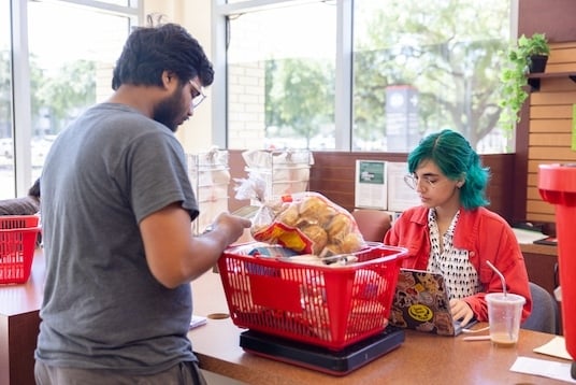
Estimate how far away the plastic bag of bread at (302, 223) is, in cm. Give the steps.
Edges: (252, 230), (364, 245)
Physical span ≈ 26.5 cm
Span in the image = sqrt((364 - 252)^2 + (245 - 230)^2) = 113 px
Focal length ≈ 660 px
Distance from the camera = focal length * physical span / span in the image = 660 * 26.5 / 113 = 154.8 cm
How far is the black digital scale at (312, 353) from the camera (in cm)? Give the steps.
Edges: (239, 344), (404, 339)
Physical span ≈ 37.2 cm
Span in the image = sqrt((404 - 239)^2 + (344 - 339)^2) = 165 px
Distance from the camera = focal length * physical span / span in the image = 660 * 37.2 / 165 = 148.8 cm
